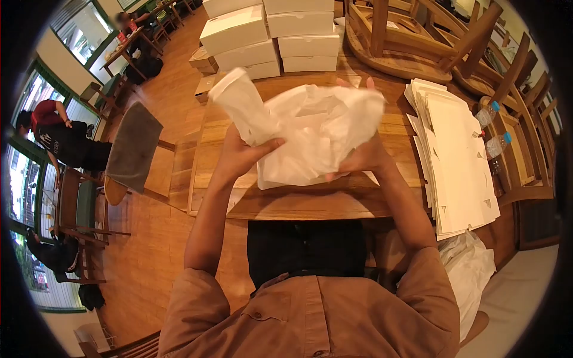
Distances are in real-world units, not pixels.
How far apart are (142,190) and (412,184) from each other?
999 mm

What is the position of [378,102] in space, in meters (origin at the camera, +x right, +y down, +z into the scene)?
(0.084, -0.068, 0.143)

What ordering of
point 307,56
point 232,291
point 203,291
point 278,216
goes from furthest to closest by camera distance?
point 232,291
point 307,56
point 278,216
point 203,291

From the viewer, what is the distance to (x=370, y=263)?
0.59 m

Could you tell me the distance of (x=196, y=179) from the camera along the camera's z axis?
0.44m

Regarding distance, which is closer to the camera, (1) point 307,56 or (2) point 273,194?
(2) point 273,194

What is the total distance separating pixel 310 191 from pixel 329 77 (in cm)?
37.3

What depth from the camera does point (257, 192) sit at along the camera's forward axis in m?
0.41

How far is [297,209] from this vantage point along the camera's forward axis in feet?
1.27

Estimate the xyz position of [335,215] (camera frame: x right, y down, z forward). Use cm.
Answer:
(10.2, 8.0, 37.4)

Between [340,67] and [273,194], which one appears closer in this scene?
[273,194]

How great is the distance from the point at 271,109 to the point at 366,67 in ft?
1.50

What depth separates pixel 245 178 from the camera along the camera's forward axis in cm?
41.9

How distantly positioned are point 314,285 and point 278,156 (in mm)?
267

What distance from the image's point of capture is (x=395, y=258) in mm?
545

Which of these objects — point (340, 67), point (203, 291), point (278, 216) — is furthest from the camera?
point (340, 67)

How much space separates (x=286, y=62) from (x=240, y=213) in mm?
441

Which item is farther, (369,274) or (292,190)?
(369,274)

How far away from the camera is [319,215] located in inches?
14.85

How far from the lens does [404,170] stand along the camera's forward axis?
0.39 m

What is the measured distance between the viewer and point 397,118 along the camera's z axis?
1.404ft

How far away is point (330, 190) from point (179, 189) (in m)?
0.75

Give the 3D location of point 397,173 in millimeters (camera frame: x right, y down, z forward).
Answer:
(204, -6, 299)
